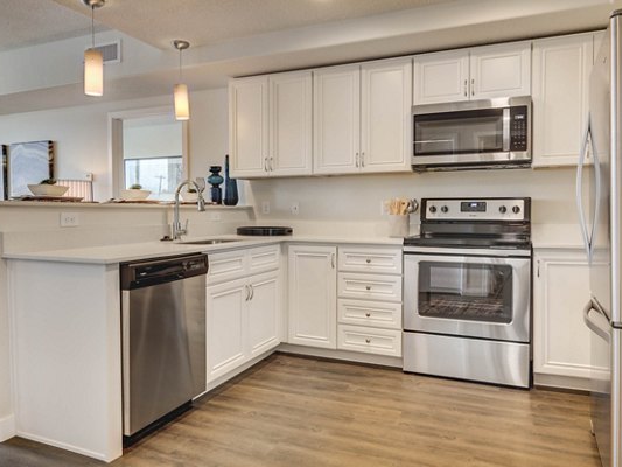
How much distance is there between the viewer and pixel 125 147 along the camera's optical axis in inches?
338

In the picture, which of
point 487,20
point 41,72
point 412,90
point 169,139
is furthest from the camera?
point 169,139

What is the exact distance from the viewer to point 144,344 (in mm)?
2236

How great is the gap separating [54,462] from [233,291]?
1289 millimetres

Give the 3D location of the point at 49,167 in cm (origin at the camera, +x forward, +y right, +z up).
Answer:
(542, -299, 76)

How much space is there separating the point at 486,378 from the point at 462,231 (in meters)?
1.03

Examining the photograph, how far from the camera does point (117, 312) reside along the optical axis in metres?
2.11

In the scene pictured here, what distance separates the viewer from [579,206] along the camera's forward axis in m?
2.02

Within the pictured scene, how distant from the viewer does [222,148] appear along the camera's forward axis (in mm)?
4476

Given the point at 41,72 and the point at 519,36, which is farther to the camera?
the point at 41,72

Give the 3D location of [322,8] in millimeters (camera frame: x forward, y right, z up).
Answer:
(3050, 74, 1434)

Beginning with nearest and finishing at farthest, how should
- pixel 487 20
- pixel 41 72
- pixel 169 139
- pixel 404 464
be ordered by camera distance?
pixel 404 464, pixel 487 20, pixel 41 72, pixel 169 139

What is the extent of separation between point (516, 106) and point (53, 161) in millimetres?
4867

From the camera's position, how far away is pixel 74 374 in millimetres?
2159

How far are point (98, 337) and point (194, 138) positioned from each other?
2.85 meters

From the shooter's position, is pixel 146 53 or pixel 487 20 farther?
pixel 146 53

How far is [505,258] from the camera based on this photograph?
9.76 feet

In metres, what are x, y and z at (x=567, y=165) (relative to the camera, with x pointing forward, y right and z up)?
(3.09, 1.64, 0.44)

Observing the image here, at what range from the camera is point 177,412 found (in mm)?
2573

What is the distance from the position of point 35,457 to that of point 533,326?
9.11 ft

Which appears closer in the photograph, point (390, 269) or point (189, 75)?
point (390, 269)

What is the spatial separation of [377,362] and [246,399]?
1.06 metres

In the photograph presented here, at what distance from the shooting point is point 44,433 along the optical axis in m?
2.25
